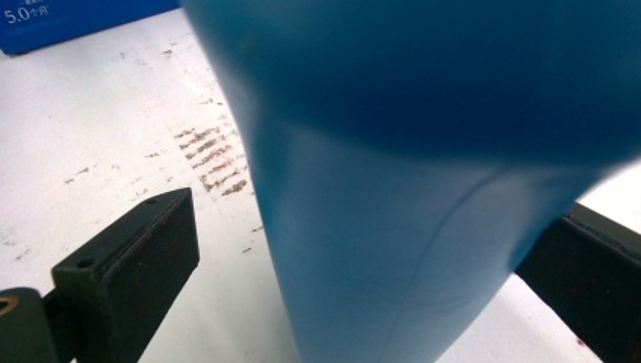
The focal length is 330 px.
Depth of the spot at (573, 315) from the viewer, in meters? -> The camera is 0.076 m from the spot at (573, 315).
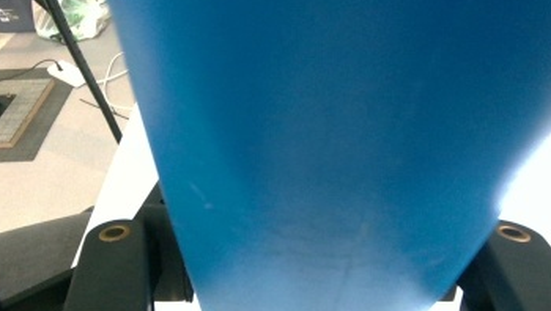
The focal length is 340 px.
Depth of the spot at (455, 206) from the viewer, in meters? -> The camera is 0.053 m from the spot at (455, 206).
